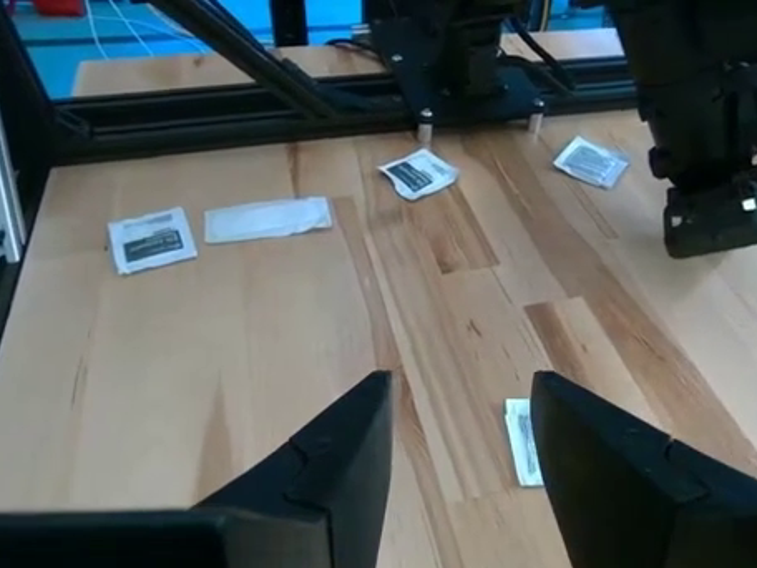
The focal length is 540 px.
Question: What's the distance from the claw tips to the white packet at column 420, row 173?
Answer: 34.9 cm

